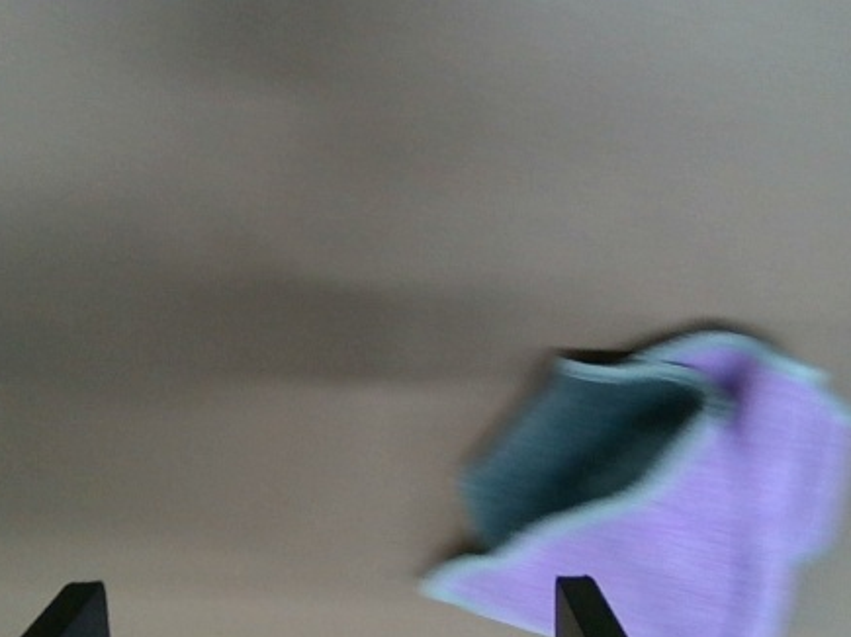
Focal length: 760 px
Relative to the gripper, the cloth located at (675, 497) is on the right.
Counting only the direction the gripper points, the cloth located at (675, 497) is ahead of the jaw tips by 7.5 cm.
